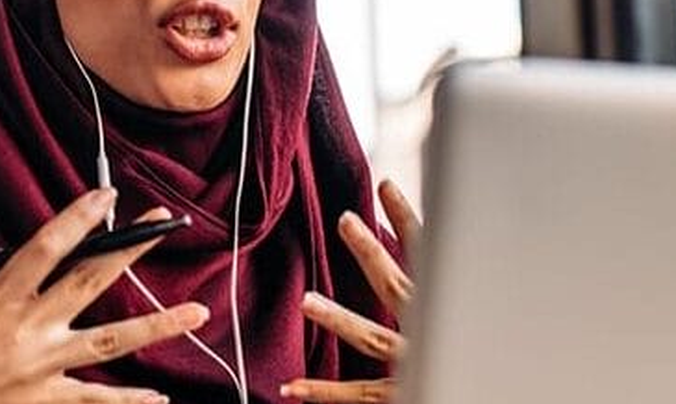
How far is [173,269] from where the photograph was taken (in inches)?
60.9

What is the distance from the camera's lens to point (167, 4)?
5.16 feet

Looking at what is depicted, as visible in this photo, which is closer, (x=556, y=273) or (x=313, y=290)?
(x=556, y=273)

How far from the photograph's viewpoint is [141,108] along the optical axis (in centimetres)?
157

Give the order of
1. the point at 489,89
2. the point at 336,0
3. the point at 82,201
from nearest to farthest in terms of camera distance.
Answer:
the point at 489,89, the point at 82,201, the point at 336,0

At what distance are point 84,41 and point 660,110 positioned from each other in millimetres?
903

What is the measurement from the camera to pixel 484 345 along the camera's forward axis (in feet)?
2.28

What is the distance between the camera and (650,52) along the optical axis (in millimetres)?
1833

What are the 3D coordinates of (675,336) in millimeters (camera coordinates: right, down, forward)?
(118, 47, 721)

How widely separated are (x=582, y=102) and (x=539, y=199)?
0.04 meters

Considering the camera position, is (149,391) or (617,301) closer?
(617,301)

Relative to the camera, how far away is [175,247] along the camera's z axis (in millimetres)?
1542

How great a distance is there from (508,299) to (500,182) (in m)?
0.04

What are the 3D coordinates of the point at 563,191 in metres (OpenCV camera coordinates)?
(0.08, 0.00, 0.70)

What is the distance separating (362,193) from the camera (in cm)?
161

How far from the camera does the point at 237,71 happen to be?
1.60 meters

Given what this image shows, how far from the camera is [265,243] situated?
62.5 inches

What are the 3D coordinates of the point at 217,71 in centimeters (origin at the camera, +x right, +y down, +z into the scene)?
(-9, -10, 159)

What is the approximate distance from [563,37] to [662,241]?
1149mm

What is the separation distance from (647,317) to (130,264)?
0.84 m

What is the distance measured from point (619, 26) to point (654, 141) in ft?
3.73

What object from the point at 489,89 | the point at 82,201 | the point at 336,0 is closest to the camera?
the point at 489,89

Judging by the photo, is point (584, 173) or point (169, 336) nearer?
point (584, 173)
